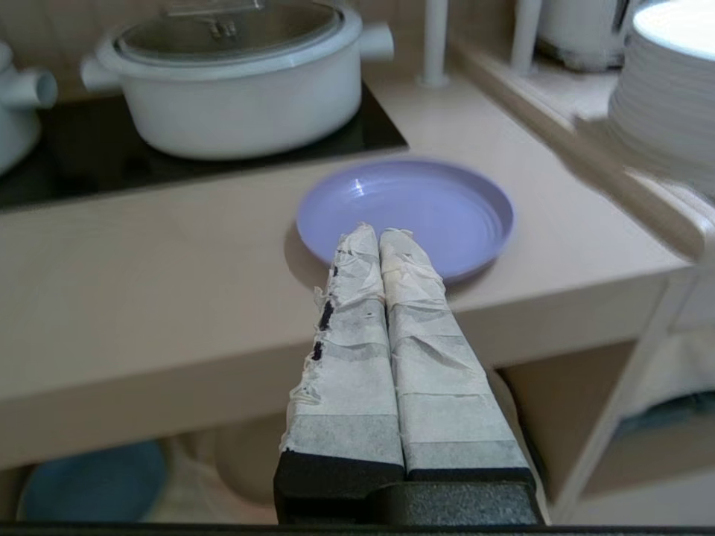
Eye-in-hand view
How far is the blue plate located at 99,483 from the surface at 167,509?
4.8 inches
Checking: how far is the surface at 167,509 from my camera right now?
26.7 inches
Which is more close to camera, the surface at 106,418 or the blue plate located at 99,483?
the surface at 106,418
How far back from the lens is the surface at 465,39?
34.3 inches
